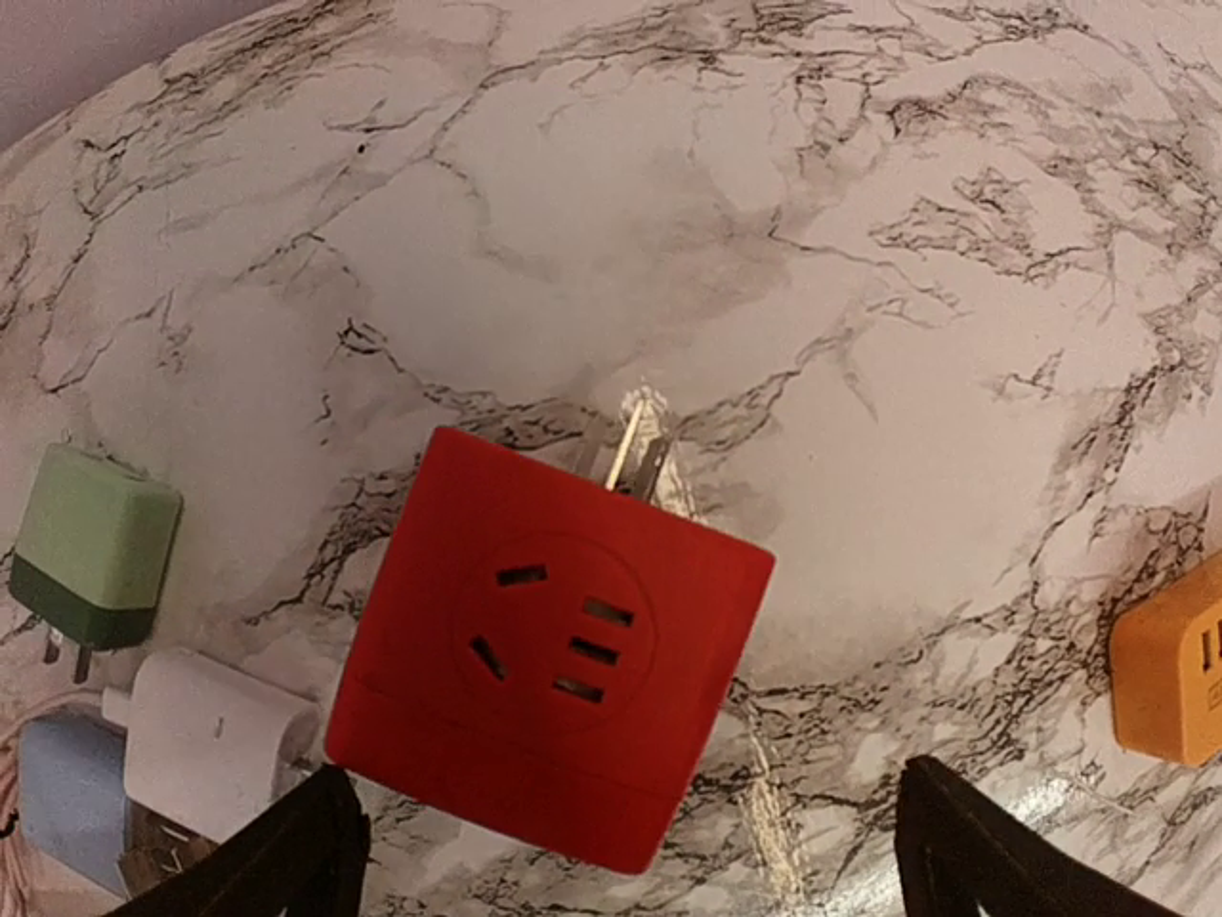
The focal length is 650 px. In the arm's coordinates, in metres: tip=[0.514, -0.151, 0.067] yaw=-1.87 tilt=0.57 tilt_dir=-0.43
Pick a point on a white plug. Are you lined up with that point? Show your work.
White plug: at (218, 736)
Where the gripper would land: (628, 807)
Error right in the picture ≈ -0.091 m
Error up in the picture ≈ -0.002 m
Picture right, in the arm's axes = (cos(yaw), sin(yaw)) = (cos(-1.87), sin(-1.87)) = (-0.295, -0.956)
Picture up, in the arm's axes = (-sin(yaw), cos(yaw)) = (0.956, -0.295)
Move = error right * picture right + error up * picture up = -0.091 * (-0.295, -0.956) + (-0.002) * (0.956, -0.295) = (0.025, 0.088) m
Goal = tip + move = (0.514, -0.151) + (0.025, 0.088) = (0.539, -0.063) m
Length of the move = sqrt(0.025^2 + 0.088^2) = 0.091 m
Lined up (within 0.02 m)? 0.091 >= 0.02, so no
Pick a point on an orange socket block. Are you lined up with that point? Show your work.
Orange socket block: at (1169, 640)
Where the gripper would land: (628, 807)
Error right in the picture ≈ 0.160 m
Error up in the picture ≈ 0.007 m
Picture right, in the arm's axes = (cos(yaw), sin(yaw)) = (cos(-1.87), sin(-1.87)) = (-0.295, -0.956)
Picture up, in the arm's axes = (-sin(yaw), cos(yaw)) = (0.956, -0.295)
Move = error right * picture right + error up * picture up = 0.160 * (-0.295, -0.956) + 0.007 * (0.956, -0.295) = (-0.041, -0.155) m
Goal = tip + move = (0.514, -0.151) + (-0.041, -0.155) = (0.473, -0.306) m
Length of the move = sqrt((-0.041)^2 + (-0.155)^2) = 0.160 m
Lined up (within 0.02 m)? 0.160 >= 0.02, so no
